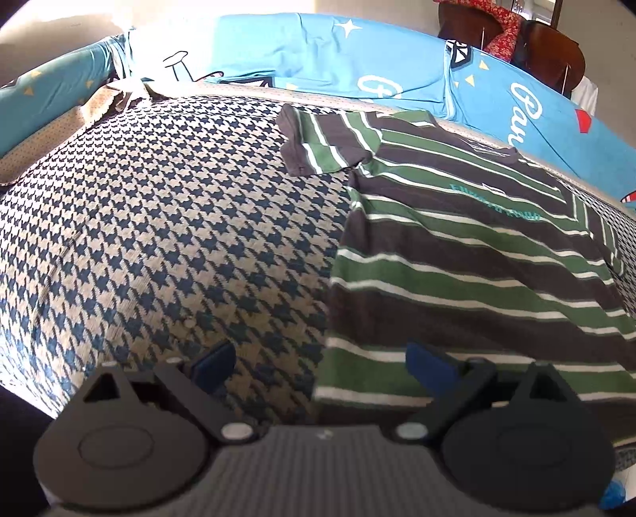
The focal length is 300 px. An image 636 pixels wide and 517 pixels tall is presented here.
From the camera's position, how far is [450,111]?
436mm

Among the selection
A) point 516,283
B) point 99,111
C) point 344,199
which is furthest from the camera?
point 99,111

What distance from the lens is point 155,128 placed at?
34.4cm

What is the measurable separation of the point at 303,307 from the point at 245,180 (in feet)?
0.54

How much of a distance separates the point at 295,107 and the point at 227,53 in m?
0.20

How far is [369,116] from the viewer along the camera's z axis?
401mm

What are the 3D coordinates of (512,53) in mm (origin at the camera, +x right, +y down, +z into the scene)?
(784, -925, 782)

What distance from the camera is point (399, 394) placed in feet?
0.52

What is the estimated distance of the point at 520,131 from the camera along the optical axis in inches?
17.01

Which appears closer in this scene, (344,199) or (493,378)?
(493,378)

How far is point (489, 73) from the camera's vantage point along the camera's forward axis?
38.6 cm

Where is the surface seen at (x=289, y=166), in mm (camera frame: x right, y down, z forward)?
(-38, -116, 303)

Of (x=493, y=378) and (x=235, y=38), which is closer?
(x=493, y=378)

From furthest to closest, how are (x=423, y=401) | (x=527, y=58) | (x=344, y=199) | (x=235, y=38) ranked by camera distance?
1. (x=527, y=58)
2. (x=235, y=38)
3. (x=344, y=199)
4. (x=423, y=401)

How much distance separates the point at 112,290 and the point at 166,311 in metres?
0.05

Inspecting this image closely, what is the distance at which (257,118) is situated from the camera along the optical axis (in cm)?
37.0

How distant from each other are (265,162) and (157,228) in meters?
0.15

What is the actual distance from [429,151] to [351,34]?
27.0cm

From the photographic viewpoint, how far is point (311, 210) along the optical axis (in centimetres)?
26.6

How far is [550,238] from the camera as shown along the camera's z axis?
11.42 inches

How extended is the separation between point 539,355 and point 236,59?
614 mm

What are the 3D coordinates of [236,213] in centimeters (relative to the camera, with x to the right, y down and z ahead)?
(-7.8, -5.4, 25.1)

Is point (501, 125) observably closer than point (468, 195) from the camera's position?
No
